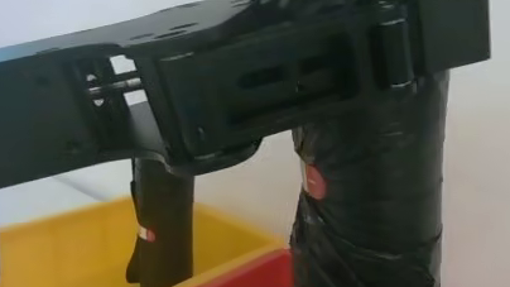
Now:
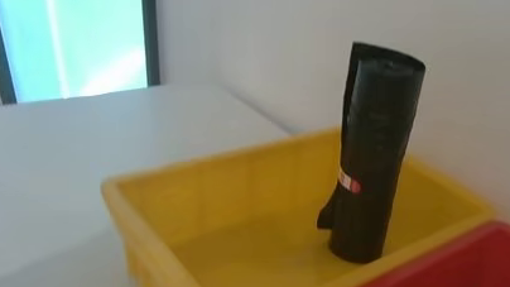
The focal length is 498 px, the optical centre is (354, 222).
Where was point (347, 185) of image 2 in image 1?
[144, 235]
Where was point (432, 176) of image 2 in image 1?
[230, 221]
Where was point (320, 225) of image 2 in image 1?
[129, 279]
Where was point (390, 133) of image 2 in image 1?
[172, 183]
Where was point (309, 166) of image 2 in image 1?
[119, 228]
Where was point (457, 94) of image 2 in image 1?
hidden
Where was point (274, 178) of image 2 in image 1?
[82, 243]
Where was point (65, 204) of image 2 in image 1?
out of view
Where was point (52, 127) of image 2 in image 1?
out of view
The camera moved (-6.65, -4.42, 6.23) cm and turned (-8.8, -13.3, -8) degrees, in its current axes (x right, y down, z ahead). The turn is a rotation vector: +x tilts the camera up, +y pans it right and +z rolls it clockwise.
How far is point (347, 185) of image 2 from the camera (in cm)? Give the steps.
Same point in image 1: (144, 235)
Lens distortion: small
Without the rotation = (144, 235) rotated by (8.8, 13.3, 8) degrees = (274, 140)
Shift in x = 274 - 347 = -73 px
Pixels from centre = 274 - 354 = -80 px
Depth = (focal length × move right - pixels from centre × move ahead) / shift = (498 × (-6.65) - (-80) × 6.23) / (-73) = (-3311.7 - (-498.4)) / (-73) = -2813.3 / (-73) = 38.5 cm
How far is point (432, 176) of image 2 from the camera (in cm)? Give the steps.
Same point in image 1: (230, 221)
Lens distortion: small
Without the rotation = (230, 221) rotated by (8.8, 13.3, 8) degrees = (354, 136)
Shift in x = 354 - 432 = -78 px
Pixels from centre = 354 - 354 = 0 px
Depth = (focal length × move right - pixels from centre × move ahead) / shift = (498 × (-6.65) - 0 × 6.23) / (-78) = (-3311.7 - 0) / (-78) = -3311.7 / (-78) = 42.5 cm
